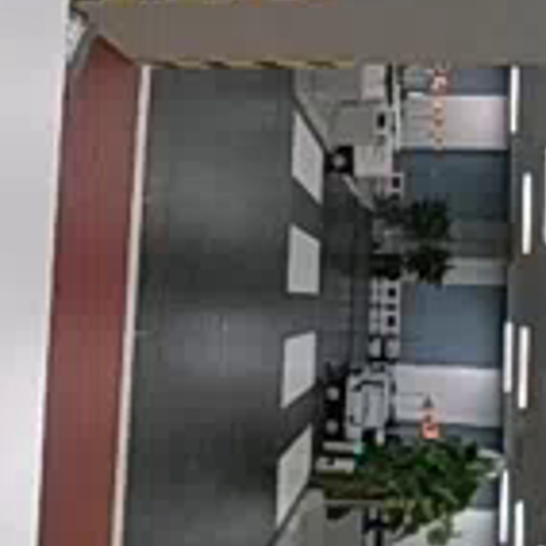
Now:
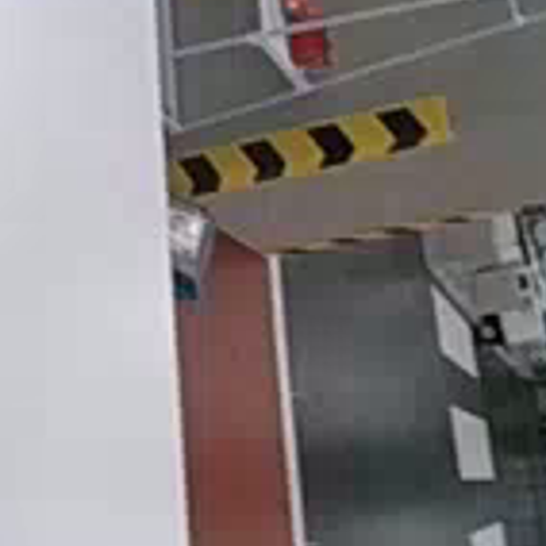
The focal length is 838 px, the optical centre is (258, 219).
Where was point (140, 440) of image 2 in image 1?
[22, 285]
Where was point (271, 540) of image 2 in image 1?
[104, 325]
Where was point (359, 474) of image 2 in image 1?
[196, 276]
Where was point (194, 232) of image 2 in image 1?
[73, 38]
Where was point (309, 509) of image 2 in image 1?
[143, 302]
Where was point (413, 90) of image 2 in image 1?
out of view
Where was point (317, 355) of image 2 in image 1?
[173, 165]
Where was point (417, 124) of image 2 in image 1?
out of view
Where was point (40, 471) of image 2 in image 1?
out of view
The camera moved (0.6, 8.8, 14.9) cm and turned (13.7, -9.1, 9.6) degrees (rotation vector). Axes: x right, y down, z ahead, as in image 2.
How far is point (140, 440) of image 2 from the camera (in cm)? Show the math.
In image 1: (22, 285)
Lens distortion: small
With the camera's turn undone = (22, 285) rotated by (-13.7, 9.1, -9.6) degrees = (183, 518)
Parallax in y = 518 − 440 = 78 px
Pixels from centre = 518 − 219 = 299 px
Depth = (focal length × move down − pixels from centre × move ahead) / parallax = (838 × 8.8 − 299 × 14.9) / 78 = (7374.4 − 4455.1) / 78 = 2919.3 / 78 = 37.4 cm
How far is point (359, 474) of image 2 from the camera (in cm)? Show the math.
In image 1: (196, 276)
Lens distortion: small
With the camera's turn undone = (196, 276) rotated by (-13.7, 9.1, -9.6) degrees = (358, 483)
Parallax in y = 483 − 474 = 9 px, too small to triangulate
Depth ≈ 364.1 cm
